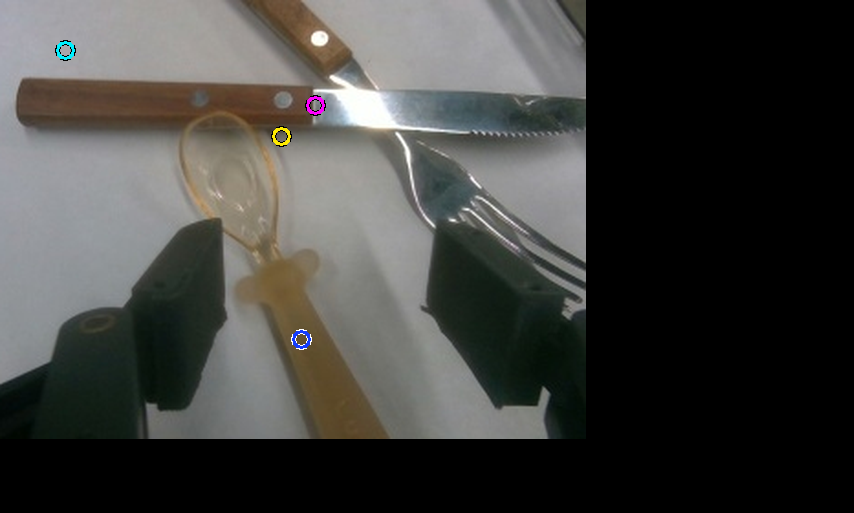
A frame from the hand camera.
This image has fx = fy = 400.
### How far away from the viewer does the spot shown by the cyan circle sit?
146 millimeters.

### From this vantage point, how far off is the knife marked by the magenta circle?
133 millimeters.

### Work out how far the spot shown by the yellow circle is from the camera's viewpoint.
142 millimeters.

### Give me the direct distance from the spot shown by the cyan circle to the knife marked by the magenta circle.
97 millimeters.

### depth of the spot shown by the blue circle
116 millimeters.

